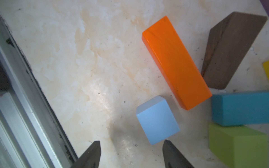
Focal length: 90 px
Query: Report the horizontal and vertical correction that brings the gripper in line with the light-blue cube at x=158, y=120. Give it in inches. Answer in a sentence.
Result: It needs 0.9 inches to the right and 1.0 inches up.
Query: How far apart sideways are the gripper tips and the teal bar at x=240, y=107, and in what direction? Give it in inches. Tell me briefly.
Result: 4.3 inches to the right, approximately.
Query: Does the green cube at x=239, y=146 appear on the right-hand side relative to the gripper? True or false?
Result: true
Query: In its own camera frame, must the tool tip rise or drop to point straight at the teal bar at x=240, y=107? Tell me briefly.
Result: Needs to go up.
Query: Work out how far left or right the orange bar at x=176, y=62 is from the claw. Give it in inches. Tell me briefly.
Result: Just about 1.6 inches to the right.
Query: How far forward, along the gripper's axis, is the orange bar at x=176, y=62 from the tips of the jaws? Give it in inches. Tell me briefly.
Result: Estimated 1.2 inches.
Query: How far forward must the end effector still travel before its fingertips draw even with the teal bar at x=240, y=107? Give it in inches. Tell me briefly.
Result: About 0.6 inches, forward only.
